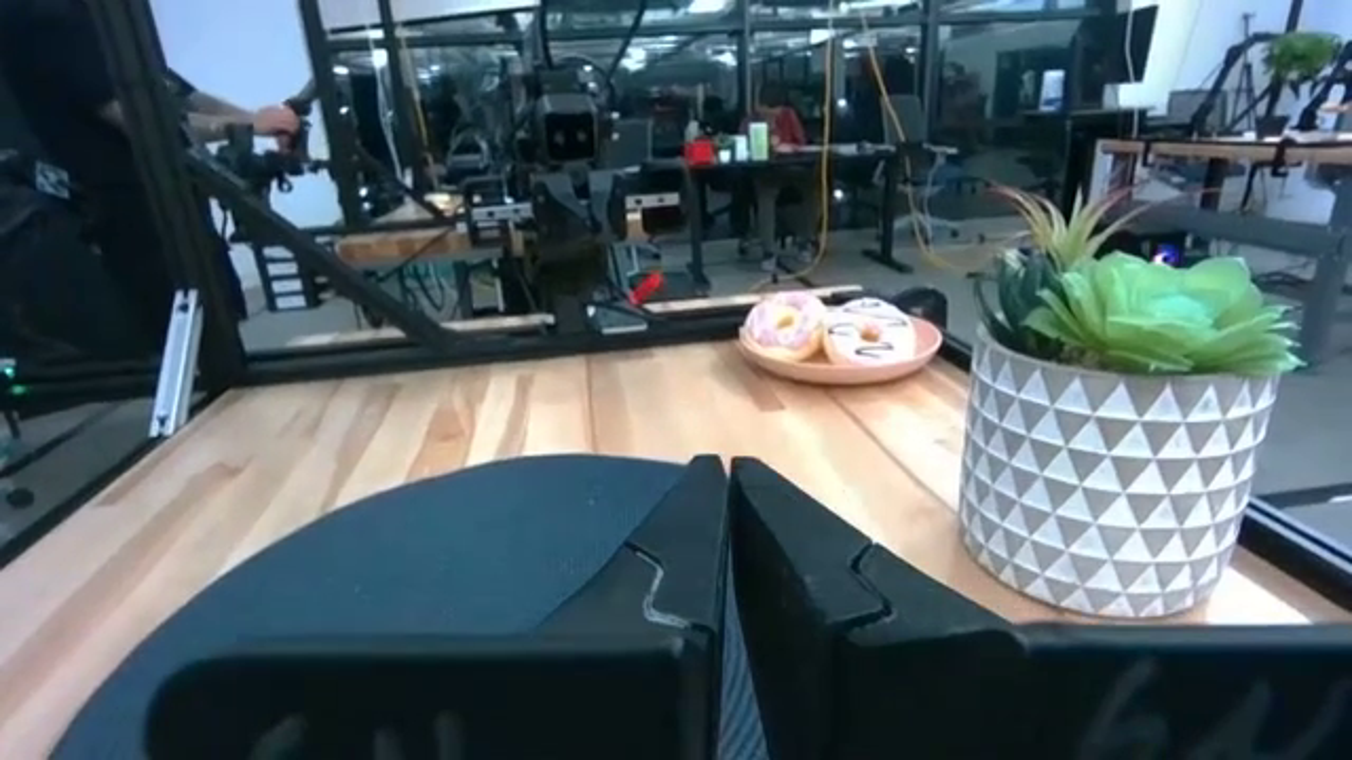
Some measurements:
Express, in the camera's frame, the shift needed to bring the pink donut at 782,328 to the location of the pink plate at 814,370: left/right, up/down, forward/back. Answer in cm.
Right: 1.9 cm, then down: 4.2 cm, then back: 5.9 cm.
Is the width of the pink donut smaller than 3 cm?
No.
